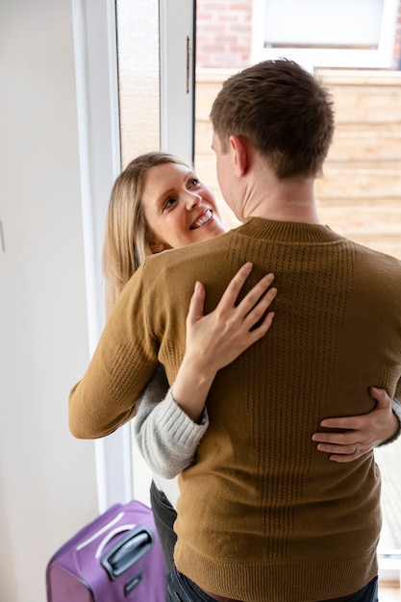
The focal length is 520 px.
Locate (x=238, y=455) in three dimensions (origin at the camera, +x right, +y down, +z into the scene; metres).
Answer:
(0.06, 0.23, 0.79)

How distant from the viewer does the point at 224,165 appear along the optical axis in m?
0.82

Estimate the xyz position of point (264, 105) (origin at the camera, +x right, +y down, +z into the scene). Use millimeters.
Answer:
(91, -277, 741)

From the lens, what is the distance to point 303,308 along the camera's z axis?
2.45ft

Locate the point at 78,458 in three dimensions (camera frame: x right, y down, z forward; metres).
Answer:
(-0.40, 0.51, 1.71)

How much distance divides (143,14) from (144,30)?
4cm

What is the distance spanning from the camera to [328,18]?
1433 mm

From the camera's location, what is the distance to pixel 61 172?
1.43m

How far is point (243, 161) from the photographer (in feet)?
2.55

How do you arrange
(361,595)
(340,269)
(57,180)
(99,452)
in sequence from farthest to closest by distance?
(99,452) > (57,180) > (361,595) > (340,269)

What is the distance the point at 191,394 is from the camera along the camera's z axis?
30.9 inches

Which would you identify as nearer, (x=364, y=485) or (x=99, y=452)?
(x=364, y=485)

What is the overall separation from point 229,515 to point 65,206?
0.98 meters

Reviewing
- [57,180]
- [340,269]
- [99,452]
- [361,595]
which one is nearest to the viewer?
[340,269]

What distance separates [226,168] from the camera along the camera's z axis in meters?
0.82

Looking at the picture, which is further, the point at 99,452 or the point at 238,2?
the point at 99,452

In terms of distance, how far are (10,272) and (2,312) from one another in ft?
0.44

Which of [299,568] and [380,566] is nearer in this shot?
[299,568]

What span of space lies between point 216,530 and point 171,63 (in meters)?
1.22

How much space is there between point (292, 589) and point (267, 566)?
0.06 metres

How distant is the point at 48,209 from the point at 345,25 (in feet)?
3.17

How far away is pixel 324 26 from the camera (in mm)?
1438

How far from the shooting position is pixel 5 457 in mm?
1741
